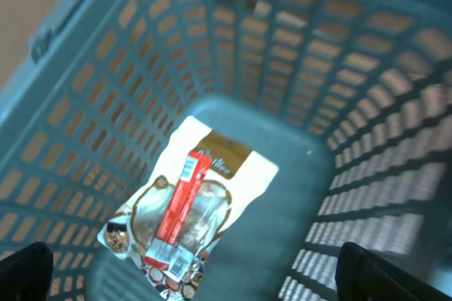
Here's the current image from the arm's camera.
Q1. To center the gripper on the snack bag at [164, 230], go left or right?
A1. Pretty sure it's left.

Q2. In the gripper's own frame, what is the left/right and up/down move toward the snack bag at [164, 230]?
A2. To center the snack bag at [164, 230] on the tool axis, the gripper moves 3.1 cm to the left and 17.1 cm down.

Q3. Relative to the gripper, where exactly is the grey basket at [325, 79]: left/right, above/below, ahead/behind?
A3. It's 13.9 cm to the right, 1.7 cm up and 22.4 cm forward.

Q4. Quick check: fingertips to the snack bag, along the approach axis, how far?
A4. Estimated 21.3 cm.

